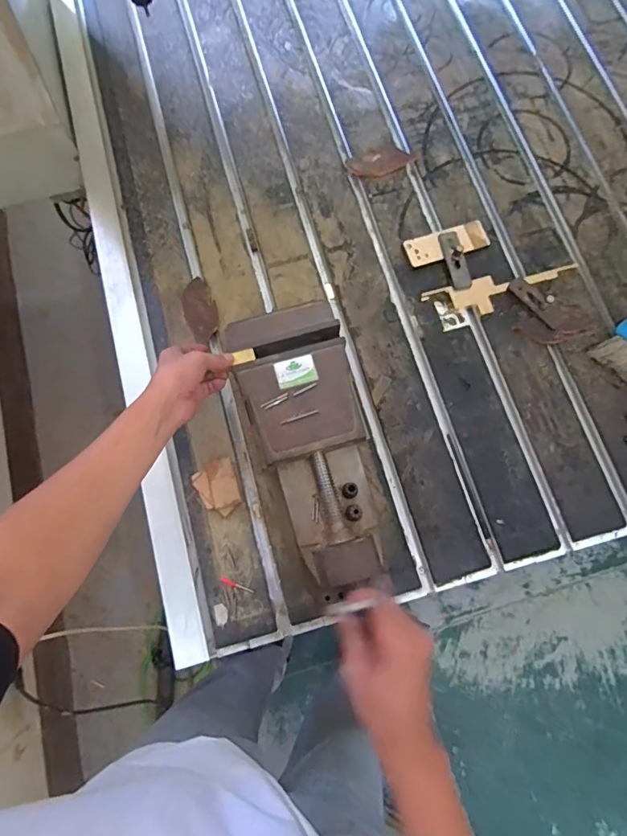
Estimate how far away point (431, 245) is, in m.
0.745
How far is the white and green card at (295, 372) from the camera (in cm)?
59.4
